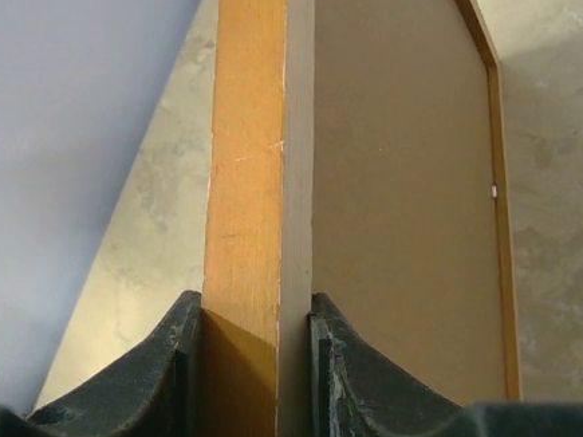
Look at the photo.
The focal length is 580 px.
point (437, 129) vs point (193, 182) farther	Point (193, 182).
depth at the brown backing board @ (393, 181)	216mm.
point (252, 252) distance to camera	120mm.
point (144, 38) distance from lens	765mm.
